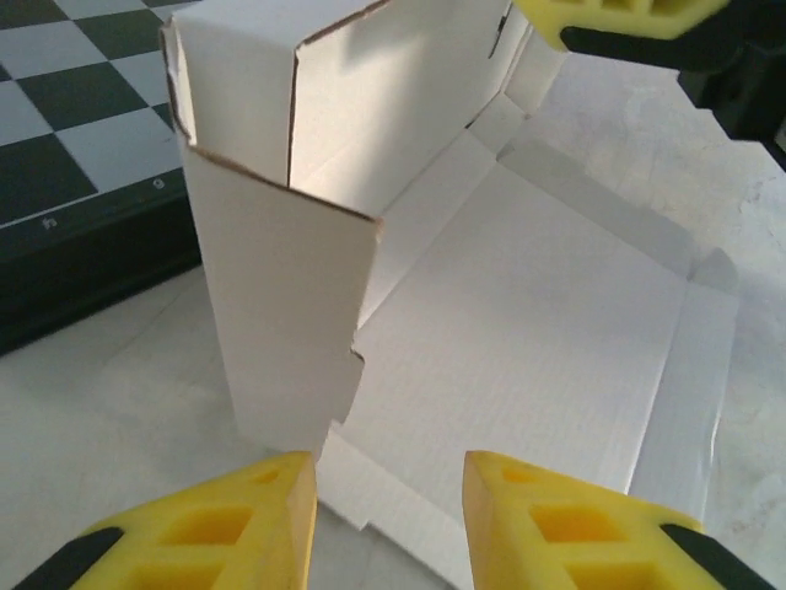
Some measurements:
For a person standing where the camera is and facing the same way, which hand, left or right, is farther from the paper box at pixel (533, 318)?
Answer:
left
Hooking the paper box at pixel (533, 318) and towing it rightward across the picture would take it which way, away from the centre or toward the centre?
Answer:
away from the centre
